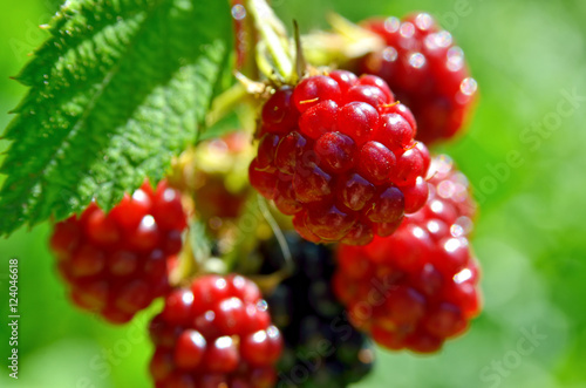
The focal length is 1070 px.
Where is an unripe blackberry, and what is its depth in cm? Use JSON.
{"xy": [416, 271], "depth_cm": 12.1}
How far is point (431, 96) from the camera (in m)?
0.134
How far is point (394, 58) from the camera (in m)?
0.132
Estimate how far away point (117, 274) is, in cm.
11.9
